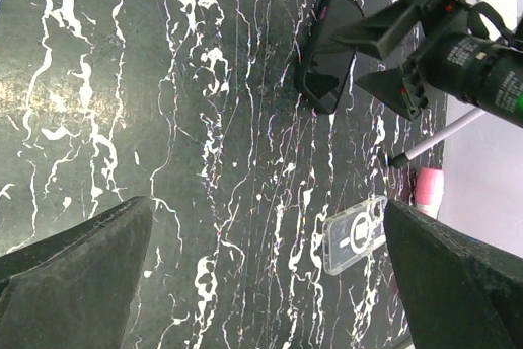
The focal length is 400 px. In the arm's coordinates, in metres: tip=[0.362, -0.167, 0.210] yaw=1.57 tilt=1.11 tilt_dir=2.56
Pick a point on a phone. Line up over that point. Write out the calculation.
Phone: at (323, 70)
Where the gripper would land: (68, 179)
Gap right in the picture ≈ 0.271 m
Gap up in the picture ≈ 0.113 m
Picture right, in the arm's axes = (cos(yaw), sin(yaw)) = (cos(1.57), sin(1.57)) = (0.001, 1.000)
Picture up, in the arm's axes = (-sin(yaw), cos(yaw)) = (-1.000, 0.001)
Move = gap right * picture right + gap up * picture up = 0.271 * (0.001, 1.000) + 0.113 * (-1.000, 0.001) = (-0.113, 0.271) m
Goal = tip + move = (0.362, -0.167) + (-0.113, 0.271) = (0.249, 0.104) m
Distance to move = sqrt((-0.113)^2 + 0.271^2) = 0.294 m
Lined up to begin with (within 0.02 m)? 0.294 >= 0.02, so no
